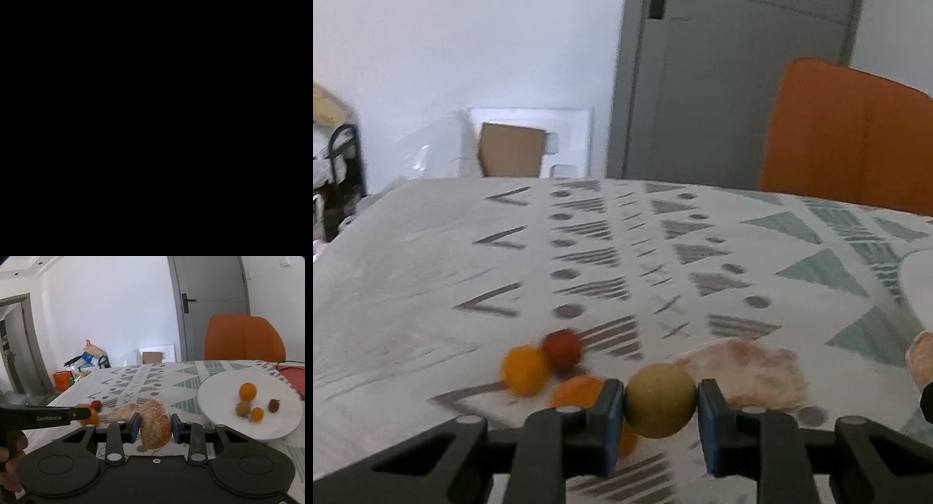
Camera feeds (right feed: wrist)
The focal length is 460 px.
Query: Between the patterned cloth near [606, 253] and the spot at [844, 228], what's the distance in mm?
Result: 259
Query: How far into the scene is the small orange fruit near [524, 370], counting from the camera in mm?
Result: 220
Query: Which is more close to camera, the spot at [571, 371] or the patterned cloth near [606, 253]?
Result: spot at [571, 371]
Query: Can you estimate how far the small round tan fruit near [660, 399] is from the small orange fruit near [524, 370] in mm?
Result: 104
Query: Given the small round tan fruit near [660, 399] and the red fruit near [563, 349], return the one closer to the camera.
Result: small round tan fruit
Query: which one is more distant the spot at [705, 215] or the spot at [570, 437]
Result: spot at [705, 215]
